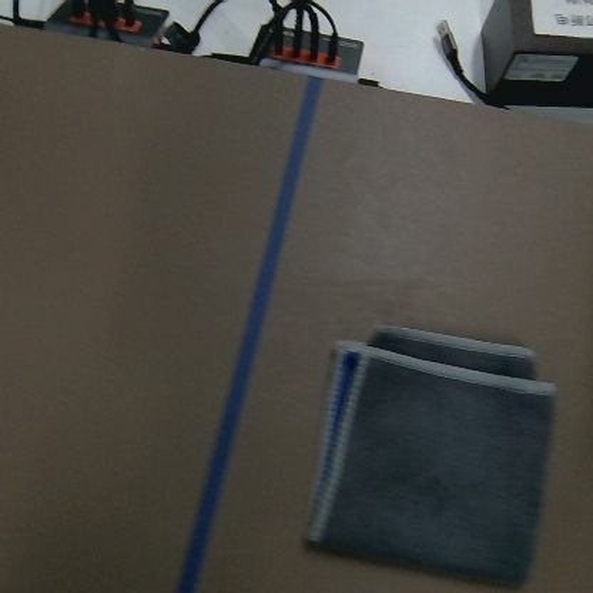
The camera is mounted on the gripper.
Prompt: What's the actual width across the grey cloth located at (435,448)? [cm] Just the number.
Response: 12.6

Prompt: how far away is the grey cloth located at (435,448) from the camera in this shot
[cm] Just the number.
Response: 37.7

